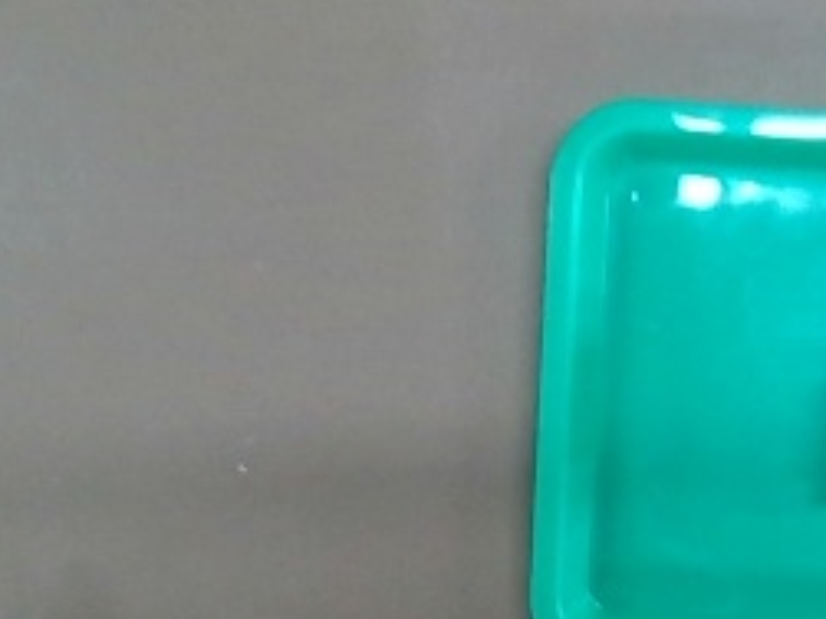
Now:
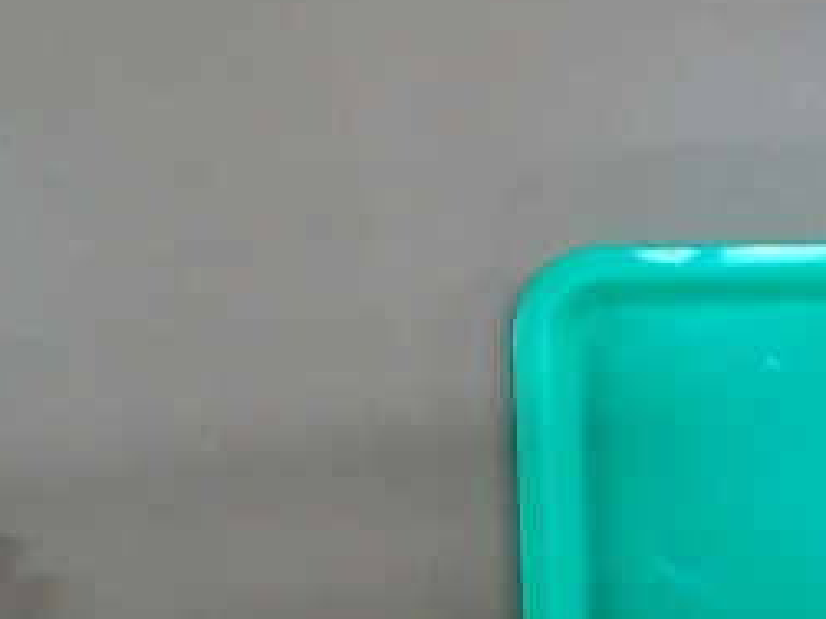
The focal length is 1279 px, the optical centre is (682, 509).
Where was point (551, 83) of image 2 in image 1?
out of view
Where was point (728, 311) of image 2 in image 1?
[751, 175]
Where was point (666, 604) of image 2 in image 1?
[670, 446]
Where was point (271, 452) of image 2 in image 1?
[317, 274]
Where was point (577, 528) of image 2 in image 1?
[594, 365]
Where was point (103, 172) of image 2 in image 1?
out of view
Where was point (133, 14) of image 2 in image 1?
out of view
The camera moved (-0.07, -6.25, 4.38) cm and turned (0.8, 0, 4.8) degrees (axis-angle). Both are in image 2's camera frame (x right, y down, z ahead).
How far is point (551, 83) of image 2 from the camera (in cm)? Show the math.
Same point in image 1: out of view, so can't triangulate
Depth by eye ≈ 52.6 cm
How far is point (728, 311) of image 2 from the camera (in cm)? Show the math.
Same point in image 1: (751, 175)
Lens distortion: small
With the camera's turn undone = (751, 175) rotated by (-0.8, 0, -4.8) degrees = (723, 189)
Shift in y = 189 − 311 = -122 px
Pixels from centre = 189 − 509 = -320 px
Depth = (focal length × move down − pixels from centre × move ahead) / shift = (1279 × (-6.25) − (-320) × 4.38) / (-122) = (-7993.75 − (-1401.6)) / (-122) = -6592.15 / (-122) = 54.0 cm
